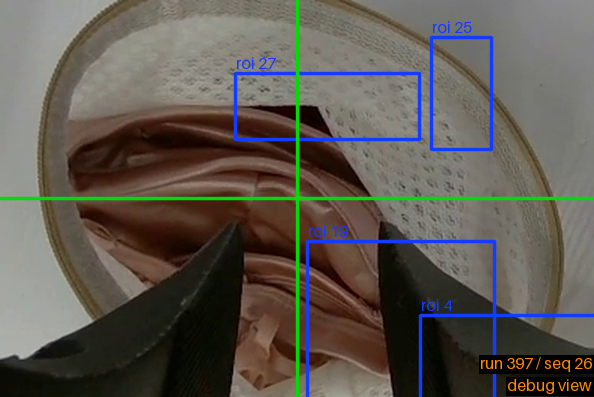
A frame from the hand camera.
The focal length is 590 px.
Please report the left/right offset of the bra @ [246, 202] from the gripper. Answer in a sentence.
The horizontal offset in the image from the tool tip to the bra @ [246, 202] is 2.1 centimetres to the left.
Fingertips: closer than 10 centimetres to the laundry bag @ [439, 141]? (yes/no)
Yes
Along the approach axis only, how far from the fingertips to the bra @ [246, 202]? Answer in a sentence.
The forward offset of the bra @ [246, 202] from the gripper's fingertips along the gripper's pointing direction is 3.2 centimetres.
